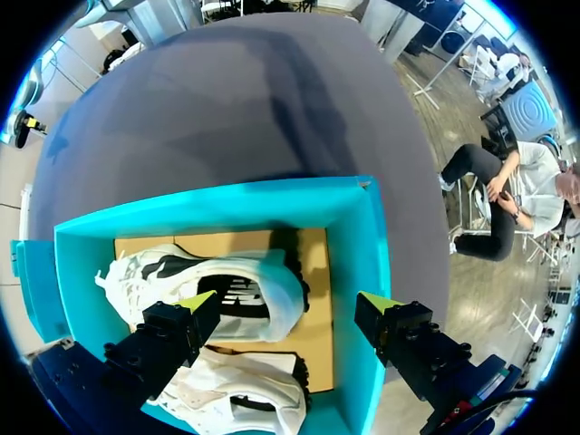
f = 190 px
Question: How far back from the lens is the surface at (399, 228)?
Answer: About 255 mm.

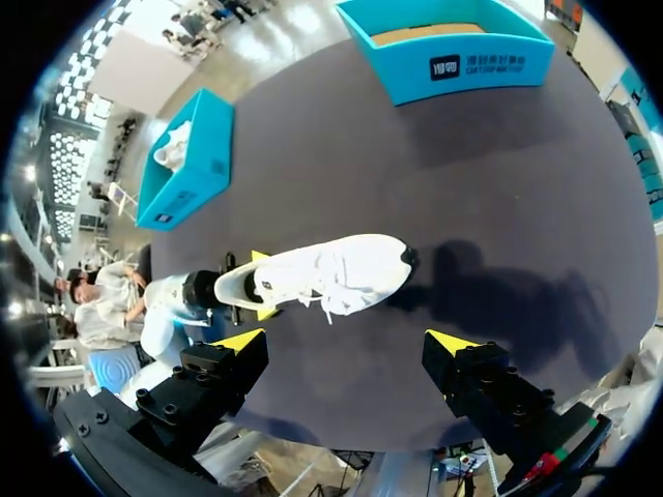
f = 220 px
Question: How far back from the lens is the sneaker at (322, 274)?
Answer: About 266 mm.

